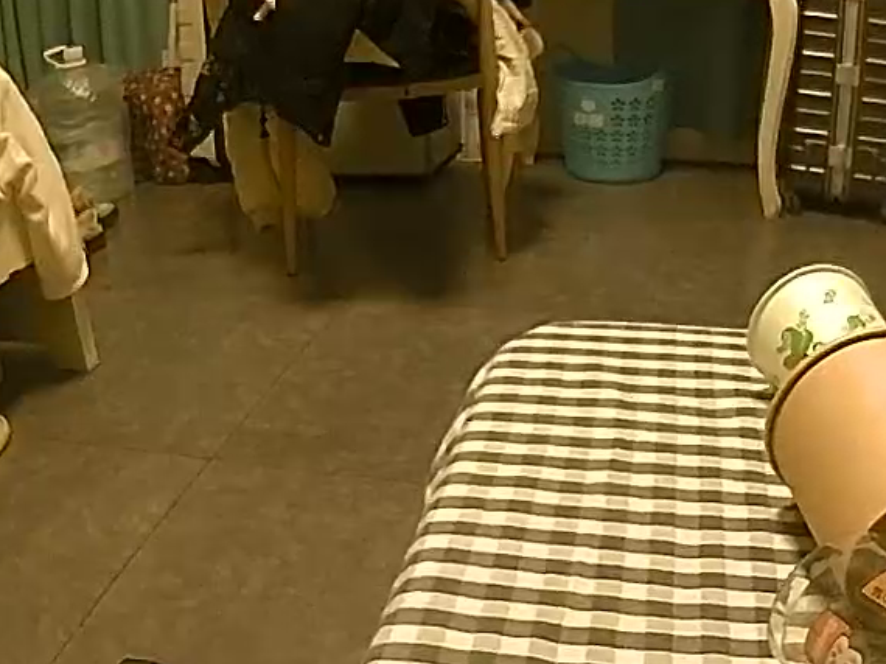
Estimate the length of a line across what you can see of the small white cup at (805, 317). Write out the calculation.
True size ≈ 6.6 cm
Edge pixels: (748, 351), (863, 284)
Size in pixels = √((863 - 748)² + (351 - 284)²) = 133 px
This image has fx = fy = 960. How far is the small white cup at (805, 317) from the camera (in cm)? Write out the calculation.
Distance = focal length · true size / size in pixels = 960 · 6.6 / 133 = 47.6 cm
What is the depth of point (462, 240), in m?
2.129
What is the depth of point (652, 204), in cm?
237.3
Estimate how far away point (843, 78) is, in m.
2.138
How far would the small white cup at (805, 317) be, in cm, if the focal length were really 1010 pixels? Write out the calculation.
Distance = focal length · true size / size in pixels = 1010 · 6.6 / 133 = 50.1 cm
